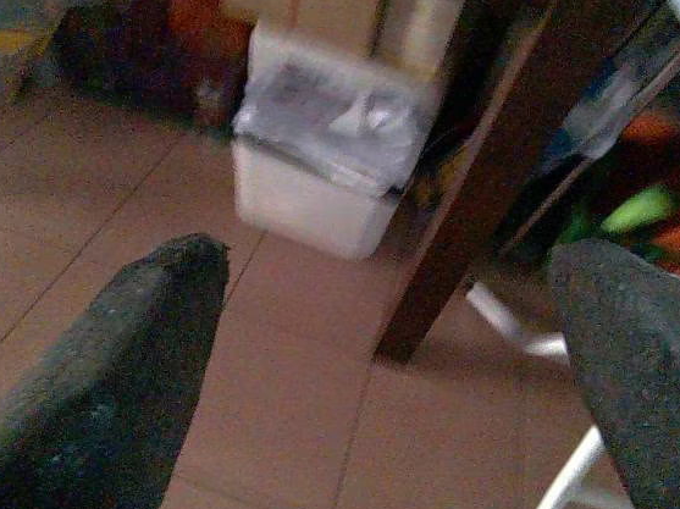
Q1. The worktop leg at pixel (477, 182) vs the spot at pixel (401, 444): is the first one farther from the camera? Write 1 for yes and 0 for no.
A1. 0

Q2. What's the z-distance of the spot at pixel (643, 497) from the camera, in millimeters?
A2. 72 millimeters

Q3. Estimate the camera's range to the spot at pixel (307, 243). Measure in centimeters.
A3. 104.2 centimeters

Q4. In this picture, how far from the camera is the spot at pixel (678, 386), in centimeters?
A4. 6.4 centimeters

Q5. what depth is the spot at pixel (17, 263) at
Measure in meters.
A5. 0.910 meters

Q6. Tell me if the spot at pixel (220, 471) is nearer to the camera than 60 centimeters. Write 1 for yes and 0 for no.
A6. 0

